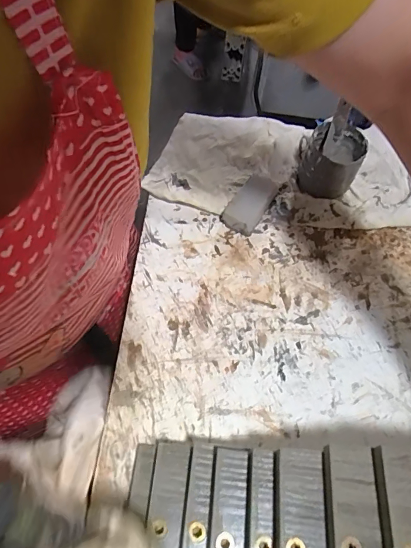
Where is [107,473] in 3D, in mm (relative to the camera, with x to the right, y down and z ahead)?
(-76, 154, 304)

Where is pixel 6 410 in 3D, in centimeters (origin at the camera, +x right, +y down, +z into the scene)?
(-19.2, 13.1, 37.9)

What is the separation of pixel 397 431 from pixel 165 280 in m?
0.248

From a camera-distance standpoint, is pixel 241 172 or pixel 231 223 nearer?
pixel 231 223

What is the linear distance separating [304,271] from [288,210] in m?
0.082

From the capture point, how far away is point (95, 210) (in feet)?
0.677

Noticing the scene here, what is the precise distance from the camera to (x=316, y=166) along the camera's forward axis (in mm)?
449

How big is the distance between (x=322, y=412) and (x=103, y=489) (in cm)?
18.8

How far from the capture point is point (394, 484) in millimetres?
225

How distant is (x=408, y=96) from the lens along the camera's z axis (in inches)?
7.95

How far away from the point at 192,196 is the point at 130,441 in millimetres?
267

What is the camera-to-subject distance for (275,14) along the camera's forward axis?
185mm

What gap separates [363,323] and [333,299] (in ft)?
0.119

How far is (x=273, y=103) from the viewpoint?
150.9 centimetres

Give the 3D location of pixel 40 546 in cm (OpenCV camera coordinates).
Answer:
(-8.3, 13.7, 19.7)

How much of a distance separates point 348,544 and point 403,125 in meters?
0.233

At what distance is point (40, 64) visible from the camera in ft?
0.496

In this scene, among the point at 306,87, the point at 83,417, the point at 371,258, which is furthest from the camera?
the point at 306,87

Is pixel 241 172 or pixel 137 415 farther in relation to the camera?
pixel 241 172

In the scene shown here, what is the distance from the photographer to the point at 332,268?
42.3 centimetres

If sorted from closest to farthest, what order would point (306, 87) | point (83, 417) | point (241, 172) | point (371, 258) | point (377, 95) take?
point (377, 95) < point (83, 417) < point (371, 258) < point (241, 172) < point (306, 87)

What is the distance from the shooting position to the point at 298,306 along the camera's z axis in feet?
1.297
